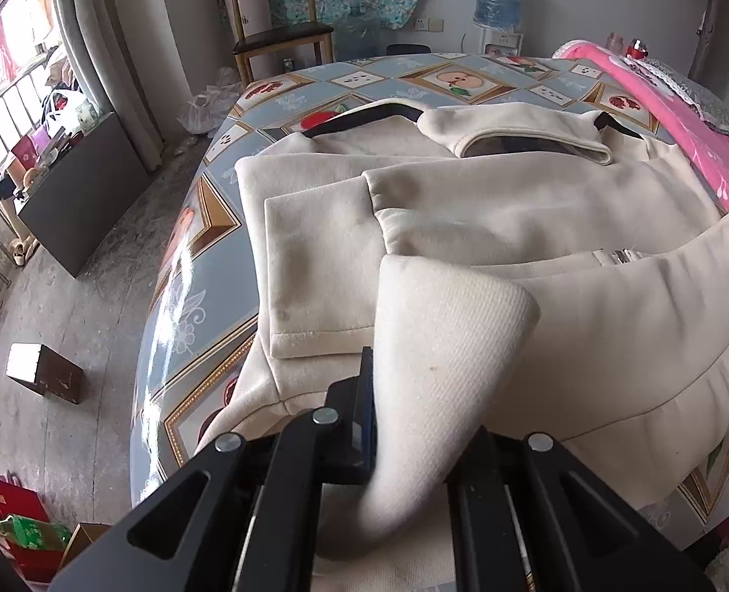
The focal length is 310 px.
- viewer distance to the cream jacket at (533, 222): 7 in
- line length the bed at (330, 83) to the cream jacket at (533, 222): 14 in
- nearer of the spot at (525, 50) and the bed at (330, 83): The bed at (330, 83)
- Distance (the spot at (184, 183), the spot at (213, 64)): 29 in
